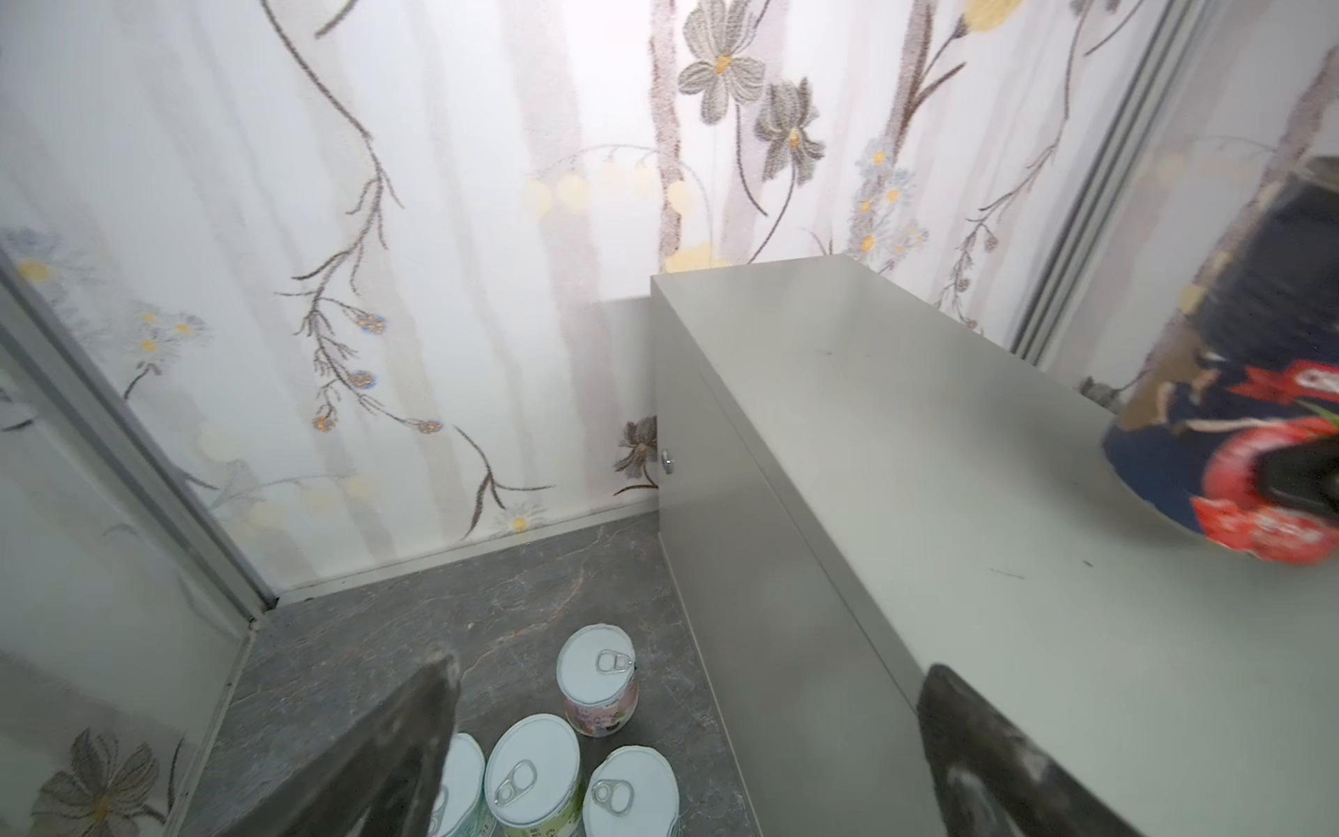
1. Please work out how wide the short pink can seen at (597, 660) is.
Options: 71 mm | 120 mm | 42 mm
71 mm
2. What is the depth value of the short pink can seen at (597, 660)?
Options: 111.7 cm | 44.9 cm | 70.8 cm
44.9 cm
